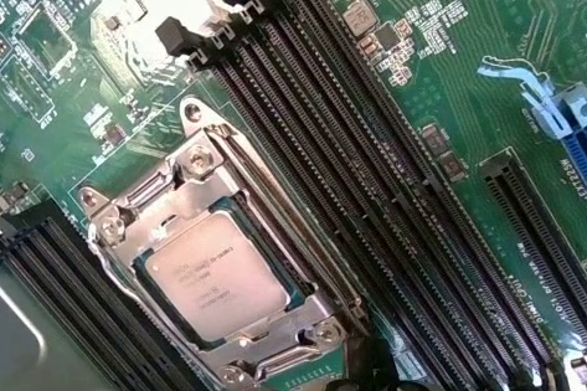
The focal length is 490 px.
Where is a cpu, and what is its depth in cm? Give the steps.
Position in the image: (220, 274)
Edges: (180, 231), (250, 324)
Size in pixels = sqrt((250 - 180)^2 + (324 - 231)^2) = 116 px
True size: about 4.0 cm
Distance = focal length * true size / size in pixels = 490 * 4.0 / 116 = 16.9 cm
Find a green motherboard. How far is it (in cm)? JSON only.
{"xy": [453, 29], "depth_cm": 12.2}
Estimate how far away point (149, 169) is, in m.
0.163
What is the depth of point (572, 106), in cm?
10.7
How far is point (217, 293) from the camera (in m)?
0.166
